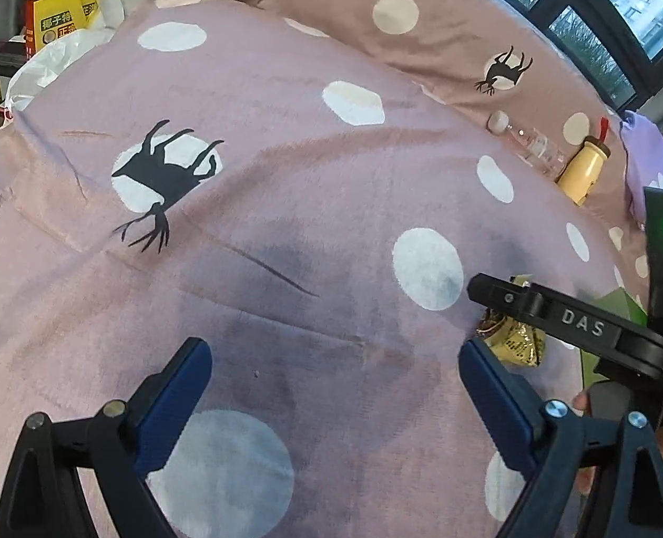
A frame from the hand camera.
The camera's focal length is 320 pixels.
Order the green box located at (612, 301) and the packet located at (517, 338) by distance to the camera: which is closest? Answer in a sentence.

Out of the green box located at (612, 301) and the packet located at (517, 338), closest to the camera is the packet.

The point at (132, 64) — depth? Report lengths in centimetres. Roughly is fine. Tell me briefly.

The point at (132, 64) is at a depth of 20 centimetres.

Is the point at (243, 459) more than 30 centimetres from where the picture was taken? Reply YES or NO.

NO

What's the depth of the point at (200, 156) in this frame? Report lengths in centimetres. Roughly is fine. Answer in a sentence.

From the look of it, the point at (200, 156) is 19 centimetres from the camera.

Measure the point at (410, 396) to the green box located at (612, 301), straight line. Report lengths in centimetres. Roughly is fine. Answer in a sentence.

Measured point to point, the point at (410, 396) and the green box located at (612, 301) are 28 centimetres apart.

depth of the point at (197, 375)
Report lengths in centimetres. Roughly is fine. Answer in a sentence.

The estimated depth of the point at (197, 375) from the camera is 10 centimetres.

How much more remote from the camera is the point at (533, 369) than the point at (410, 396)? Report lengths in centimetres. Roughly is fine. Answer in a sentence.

Compared with the point at (410, 396), the point at (533, 369) is farther from the lens by 5 centimetres.

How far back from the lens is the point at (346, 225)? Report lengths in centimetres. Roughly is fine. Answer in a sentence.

The range from the camera to the point at (346, 225) is 22 centimetres.

